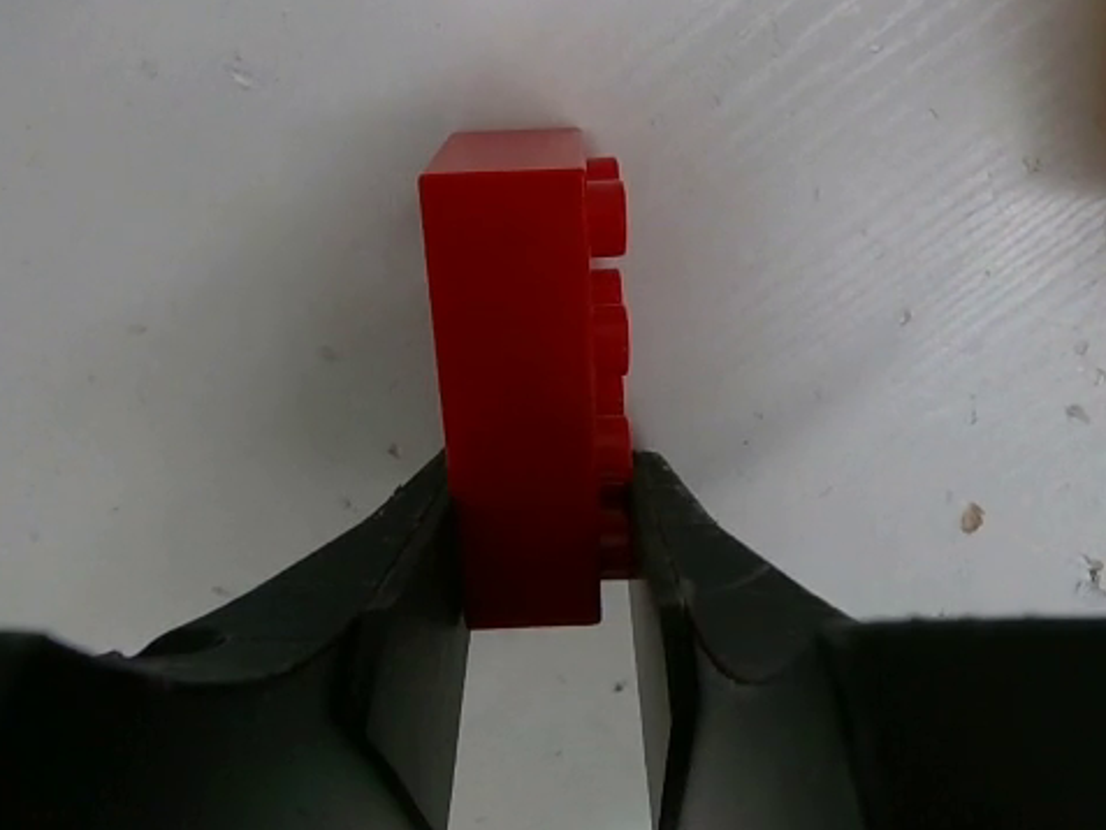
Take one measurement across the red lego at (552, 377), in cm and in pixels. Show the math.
Actual span ~ 2.5 cm
Edge pixels: (438, 381), (624, 375)
Span in the image = sqrt((624 - 438)**2 + (381 - 375)**2) = 186 px
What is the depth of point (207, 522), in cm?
15.5
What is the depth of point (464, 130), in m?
0.129
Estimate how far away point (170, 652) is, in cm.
7.0
